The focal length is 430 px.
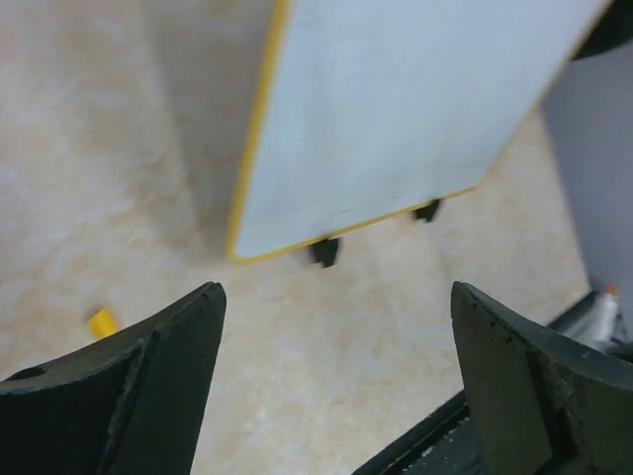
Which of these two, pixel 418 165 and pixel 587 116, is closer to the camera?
pixel 418 165

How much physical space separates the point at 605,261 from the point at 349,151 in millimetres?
660

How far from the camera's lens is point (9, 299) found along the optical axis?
272 millimetres

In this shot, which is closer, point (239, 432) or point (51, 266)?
point (51, 266)

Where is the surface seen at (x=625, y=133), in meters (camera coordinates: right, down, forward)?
(0.497, -0.168, 0.656)

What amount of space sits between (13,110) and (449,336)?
1.482ft

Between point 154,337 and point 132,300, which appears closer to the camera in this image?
point 154,337

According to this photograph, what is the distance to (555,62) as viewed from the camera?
1.310ft

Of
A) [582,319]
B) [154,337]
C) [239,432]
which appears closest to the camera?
[154,337]

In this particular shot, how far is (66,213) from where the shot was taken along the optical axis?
0.296m

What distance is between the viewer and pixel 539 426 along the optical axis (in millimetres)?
80

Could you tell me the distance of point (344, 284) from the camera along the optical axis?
1.364ft

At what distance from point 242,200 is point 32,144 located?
0.148 meters

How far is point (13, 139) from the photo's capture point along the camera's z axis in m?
0.286

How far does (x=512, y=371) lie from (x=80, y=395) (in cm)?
8.5

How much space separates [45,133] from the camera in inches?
11.69

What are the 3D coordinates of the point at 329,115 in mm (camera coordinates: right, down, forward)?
(9, -76, 265)

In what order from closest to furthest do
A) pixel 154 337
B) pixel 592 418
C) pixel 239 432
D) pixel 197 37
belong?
pixel 592 418, pixel 154 337, pixel 239 432, pixel 197 37

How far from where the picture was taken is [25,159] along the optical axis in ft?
0.946

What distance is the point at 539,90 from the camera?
424 mm

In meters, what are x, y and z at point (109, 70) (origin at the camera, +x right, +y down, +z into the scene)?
(-0.156, -0.126, 0.327)

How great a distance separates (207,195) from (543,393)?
30.9 cm

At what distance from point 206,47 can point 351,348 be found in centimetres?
30.3
